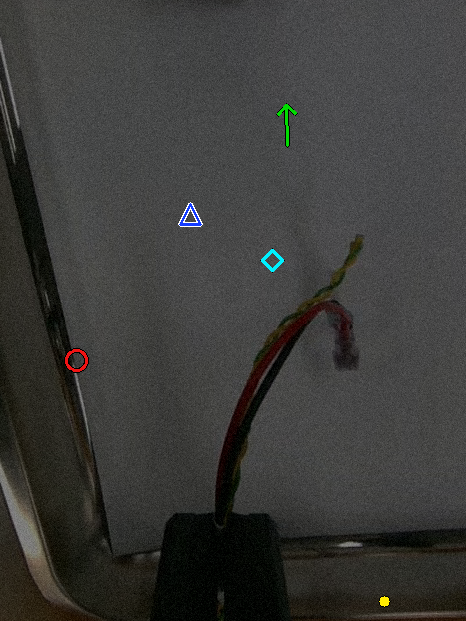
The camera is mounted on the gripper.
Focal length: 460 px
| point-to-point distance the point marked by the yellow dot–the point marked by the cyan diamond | 13.5 centimetres. |
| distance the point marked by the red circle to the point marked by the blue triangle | 7.1 centimetres. |
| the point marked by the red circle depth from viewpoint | 17.4 centimetres. |
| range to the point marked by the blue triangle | 15.5 centimetres. |
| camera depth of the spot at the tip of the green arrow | 14.3 centimetres. |
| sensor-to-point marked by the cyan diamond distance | 15.8 centimetres. |
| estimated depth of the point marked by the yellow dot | 17.4 centimetres. |
